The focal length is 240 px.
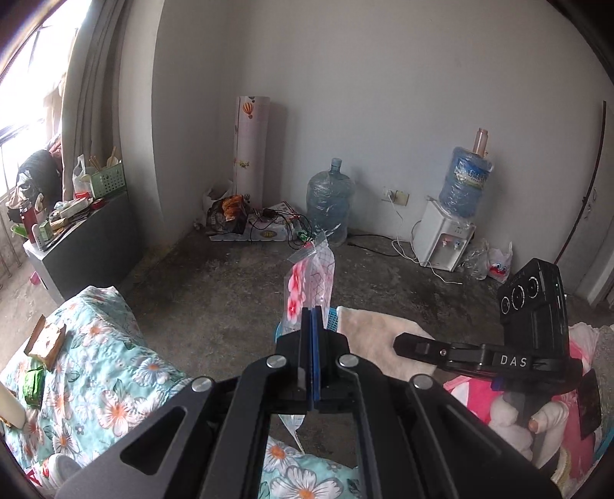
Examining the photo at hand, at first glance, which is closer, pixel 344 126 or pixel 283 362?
pixel 283 362

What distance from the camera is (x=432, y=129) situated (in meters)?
1.10

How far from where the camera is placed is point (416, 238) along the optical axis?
1466 mm

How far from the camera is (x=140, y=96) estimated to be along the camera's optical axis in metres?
0.69

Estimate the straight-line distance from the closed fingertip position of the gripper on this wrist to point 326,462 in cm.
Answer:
22.2

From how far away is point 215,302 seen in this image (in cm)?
94.5

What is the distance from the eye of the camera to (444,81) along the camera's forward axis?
897 millimetres

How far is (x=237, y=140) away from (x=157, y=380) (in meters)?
1.25

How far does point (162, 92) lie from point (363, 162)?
1186mm

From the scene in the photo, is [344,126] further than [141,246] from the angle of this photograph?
Yes

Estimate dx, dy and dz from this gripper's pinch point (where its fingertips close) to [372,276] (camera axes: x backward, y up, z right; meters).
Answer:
(-1.098, -0.058, 0.345)

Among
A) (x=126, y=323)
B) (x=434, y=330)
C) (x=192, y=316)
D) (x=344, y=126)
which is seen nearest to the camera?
(x=126, y=323)

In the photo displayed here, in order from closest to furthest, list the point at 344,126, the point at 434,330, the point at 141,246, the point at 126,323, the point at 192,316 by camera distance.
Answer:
the point at 126,323
the point at 192,316
the point at 434,330
the point at 141,246
the point at 344,126

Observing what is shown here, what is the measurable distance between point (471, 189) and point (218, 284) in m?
1.40

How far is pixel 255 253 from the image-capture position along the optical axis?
124.6 cm

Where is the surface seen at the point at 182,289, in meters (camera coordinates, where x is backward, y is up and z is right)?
(-0.961, -0.140, -0.568)

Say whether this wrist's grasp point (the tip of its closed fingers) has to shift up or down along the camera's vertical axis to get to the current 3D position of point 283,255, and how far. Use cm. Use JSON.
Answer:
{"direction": "up", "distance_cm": 5.6}

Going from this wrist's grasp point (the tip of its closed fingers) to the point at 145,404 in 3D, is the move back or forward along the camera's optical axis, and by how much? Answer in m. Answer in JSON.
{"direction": "forward", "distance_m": 0.066}

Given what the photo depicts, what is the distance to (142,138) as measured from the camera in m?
0.82

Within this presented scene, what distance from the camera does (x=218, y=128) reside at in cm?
130.9

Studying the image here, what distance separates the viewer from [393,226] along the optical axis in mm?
1522

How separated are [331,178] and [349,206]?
7.94 inches

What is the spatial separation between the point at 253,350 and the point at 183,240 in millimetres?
823

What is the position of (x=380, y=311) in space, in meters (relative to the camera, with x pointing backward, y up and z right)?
(-1.032, -0.240, 0.332)

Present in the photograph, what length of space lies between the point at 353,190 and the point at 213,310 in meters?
0.96

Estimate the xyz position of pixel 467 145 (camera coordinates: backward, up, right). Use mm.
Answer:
(-1085, 697, 983)
